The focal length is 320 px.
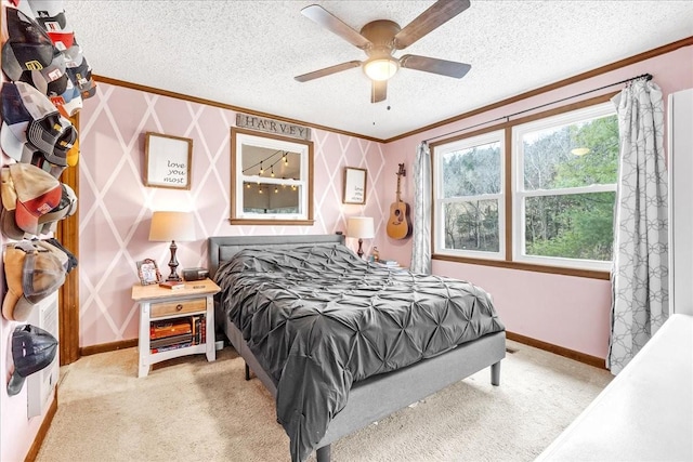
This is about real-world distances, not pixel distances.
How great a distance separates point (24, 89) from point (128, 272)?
2.24 m

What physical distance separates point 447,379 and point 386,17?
2.31 m

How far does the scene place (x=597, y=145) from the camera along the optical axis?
284cm

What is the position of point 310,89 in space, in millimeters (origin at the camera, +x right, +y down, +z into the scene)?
(-350, -1369, 3094)

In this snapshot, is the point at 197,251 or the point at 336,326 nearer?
the point at 336,326

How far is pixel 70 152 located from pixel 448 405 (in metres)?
2.63

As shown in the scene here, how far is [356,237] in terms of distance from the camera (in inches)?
165

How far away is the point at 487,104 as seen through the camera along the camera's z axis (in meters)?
3.49

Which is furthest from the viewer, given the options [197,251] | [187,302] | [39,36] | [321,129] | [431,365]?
[321,129]

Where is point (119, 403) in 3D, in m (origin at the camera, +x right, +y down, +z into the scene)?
(-1.50, 1.14, 2.12)

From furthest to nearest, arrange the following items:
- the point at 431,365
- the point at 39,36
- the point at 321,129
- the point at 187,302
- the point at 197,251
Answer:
the point at 321,129 → the point at 197,251 → the point at 187,302 → the point at 431,365 → the point at 39,36

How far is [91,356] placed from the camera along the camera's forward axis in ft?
9.20

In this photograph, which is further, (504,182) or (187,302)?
(504,182)

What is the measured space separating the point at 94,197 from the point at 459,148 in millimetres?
3867

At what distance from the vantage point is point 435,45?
238 cm

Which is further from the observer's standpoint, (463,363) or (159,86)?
(159,86)

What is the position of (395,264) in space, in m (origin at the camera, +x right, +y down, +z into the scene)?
(0.66, 0.45, 4.28)

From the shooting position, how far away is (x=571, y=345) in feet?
9.41

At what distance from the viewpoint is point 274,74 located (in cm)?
279

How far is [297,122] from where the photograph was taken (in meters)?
3.99

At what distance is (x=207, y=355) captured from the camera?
2.74m

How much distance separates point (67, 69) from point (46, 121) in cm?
47

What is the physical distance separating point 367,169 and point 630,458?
14.7 feet
